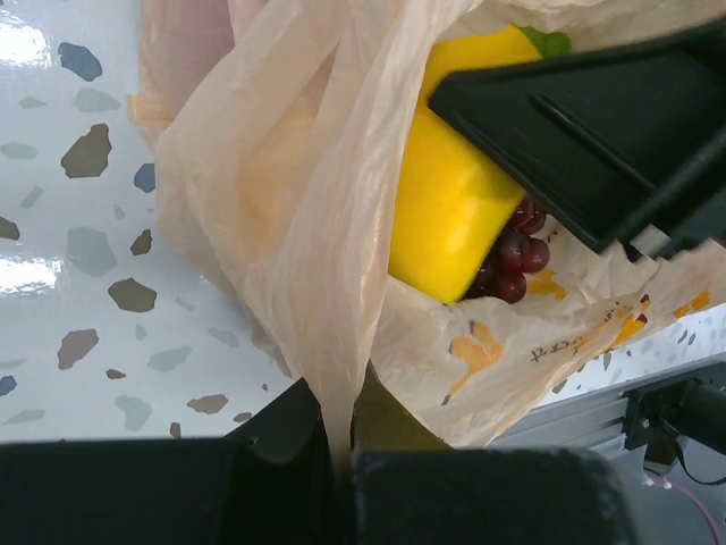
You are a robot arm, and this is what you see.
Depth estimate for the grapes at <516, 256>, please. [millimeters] 234 mm
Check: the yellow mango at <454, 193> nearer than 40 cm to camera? yes
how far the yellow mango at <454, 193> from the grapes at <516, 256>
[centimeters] 9 cm
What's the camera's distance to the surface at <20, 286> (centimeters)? 19 cm
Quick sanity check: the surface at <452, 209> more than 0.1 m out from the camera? yes
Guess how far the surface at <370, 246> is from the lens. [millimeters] 97 mm
